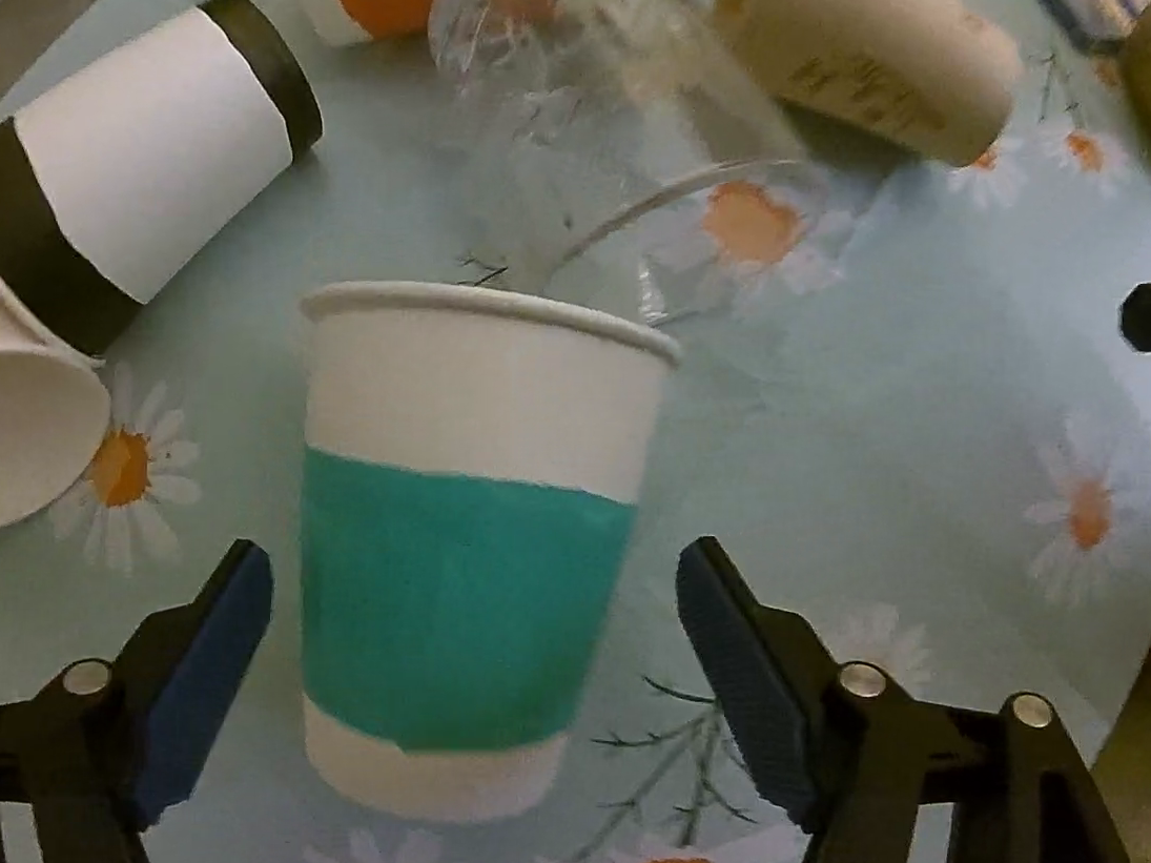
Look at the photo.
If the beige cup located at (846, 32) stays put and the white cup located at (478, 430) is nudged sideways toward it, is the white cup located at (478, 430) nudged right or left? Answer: Right
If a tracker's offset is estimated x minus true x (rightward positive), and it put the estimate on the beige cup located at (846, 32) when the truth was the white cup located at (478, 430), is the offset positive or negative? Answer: Positive
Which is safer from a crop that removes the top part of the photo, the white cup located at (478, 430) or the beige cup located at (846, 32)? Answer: The white cup
